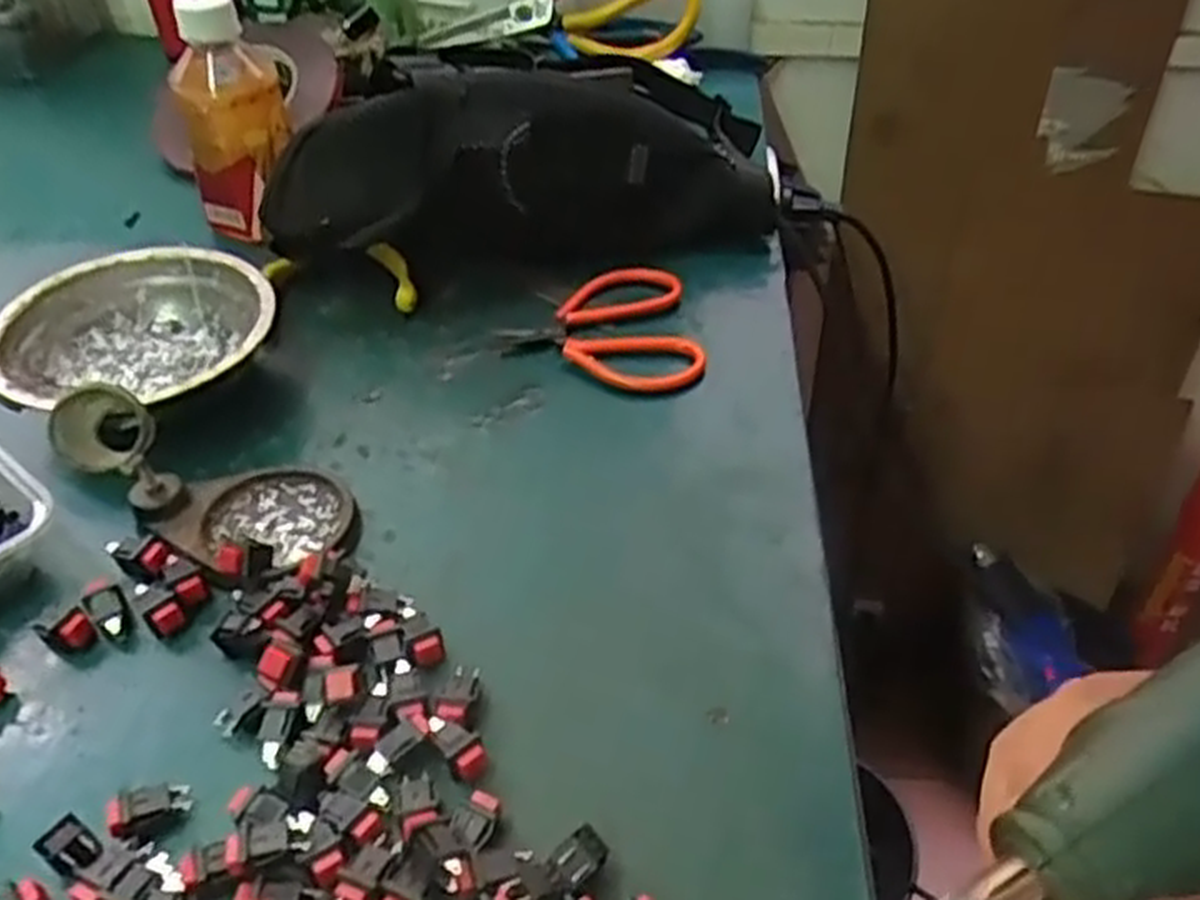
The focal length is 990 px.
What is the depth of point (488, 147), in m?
0.524
